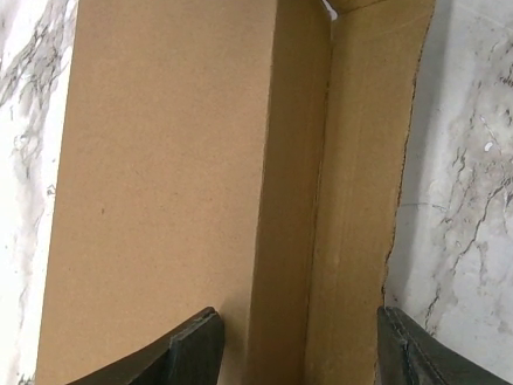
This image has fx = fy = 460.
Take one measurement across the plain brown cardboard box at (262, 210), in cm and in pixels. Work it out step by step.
Actual size ≈ 12.9 cm
Opposite edges: (58, 186), (393, 227)
Size in the image = √((393 - 58)² + (227 - 186)²) = 337 px
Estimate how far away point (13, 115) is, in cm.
27.7
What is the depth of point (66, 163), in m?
0.17
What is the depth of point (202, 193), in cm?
15.5
